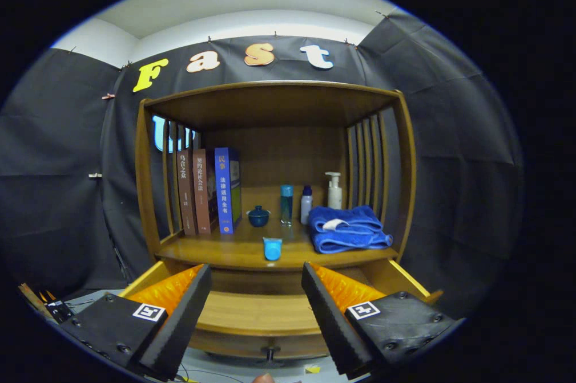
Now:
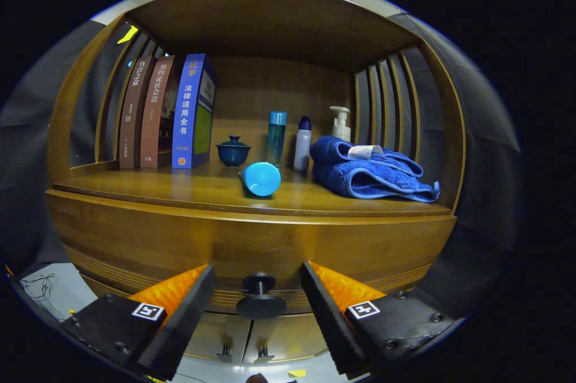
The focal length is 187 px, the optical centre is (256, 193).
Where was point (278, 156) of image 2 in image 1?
[290, 216]
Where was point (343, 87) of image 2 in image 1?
[338, 141]
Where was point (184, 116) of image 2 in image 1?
[224, 201]
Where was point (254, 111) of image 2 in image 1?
[270, 179]
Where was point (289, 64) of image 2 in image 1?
[292, 132]
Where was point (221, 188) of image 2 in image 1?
[251, 254]
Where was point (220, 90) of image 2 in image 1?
[243, 164]
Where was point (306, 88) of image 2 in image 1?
[308, 153]
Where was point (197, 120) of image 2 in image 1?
[232, 200]
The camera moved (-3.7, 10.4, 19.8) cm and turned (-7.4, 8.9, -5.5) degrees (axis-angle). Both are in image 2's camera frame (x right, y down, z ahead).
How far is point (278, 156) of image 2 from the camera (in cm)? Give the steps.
Same point in image 1: (290, 216)
Lens distortion: too large to triangulate
Depth by eye ≈ 39.6 cm
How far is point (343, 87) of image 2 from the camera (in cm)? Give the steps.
Same point in image 1: (338, 141)
Lens distortion: too large to triangulate
Depth by eye ≈ 41.8 cm
